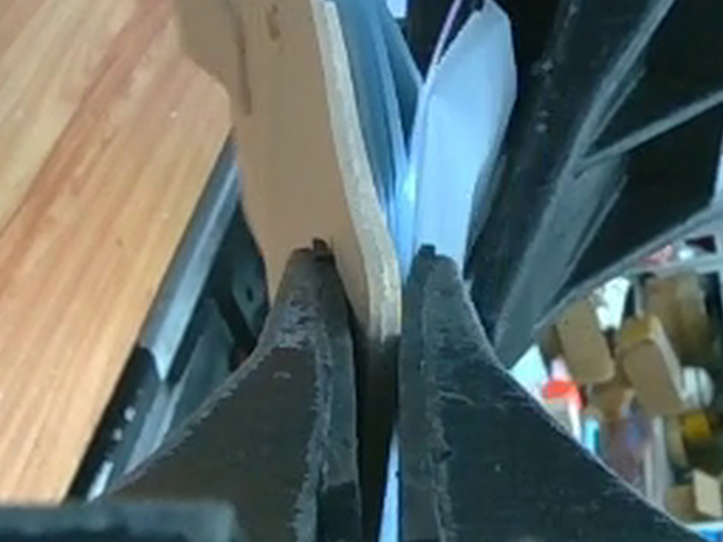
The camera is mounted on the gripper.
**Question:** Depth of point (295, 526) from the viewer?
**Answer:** 7 cm

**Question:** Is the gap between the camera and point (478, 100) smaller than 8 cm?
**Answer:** No

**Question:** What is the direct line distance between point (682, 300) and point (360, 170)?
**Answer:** 520 cm

